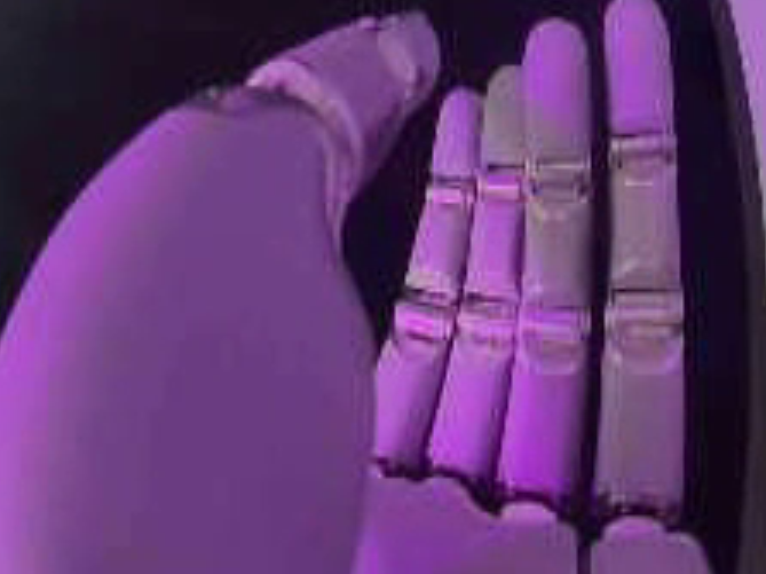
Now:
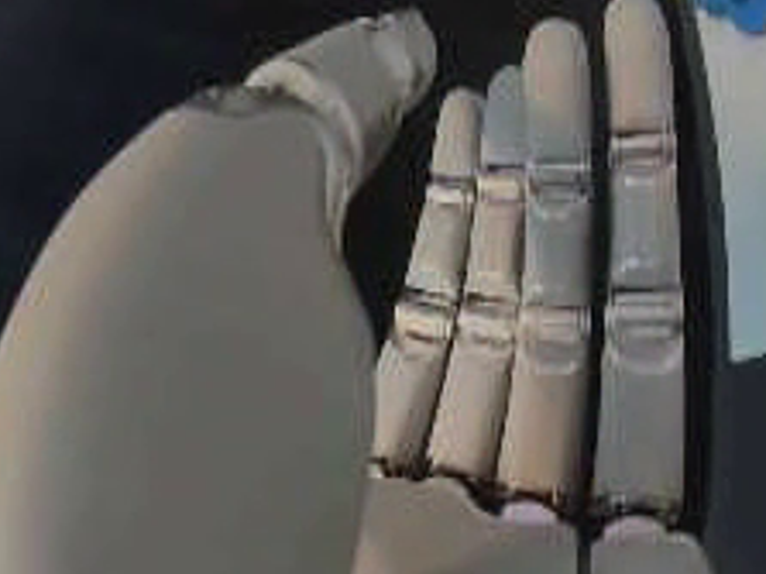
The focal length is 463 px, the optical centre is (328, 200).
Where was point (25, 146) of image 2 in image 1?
[33, 138]
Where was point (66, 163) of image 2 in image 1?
[74, 152]
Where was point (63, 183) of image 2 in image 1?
[71, 173]
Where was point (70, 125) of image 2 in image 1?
[77, 114]
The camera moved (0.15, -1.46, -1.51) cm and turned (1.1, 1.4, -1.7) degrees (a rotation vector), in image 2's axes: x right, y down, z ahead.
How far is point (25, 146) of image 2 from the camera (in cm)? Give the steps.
Same point in image 1: (33, 138)
Lens distortion: too large to triangulate
Depth ≈ 88.3 cm
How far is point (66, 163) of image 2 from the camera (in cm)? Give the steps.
Same point in image 1: (74, 152)
Lens distortion: too large to triangulate
Depth ≈ 82.9 cm
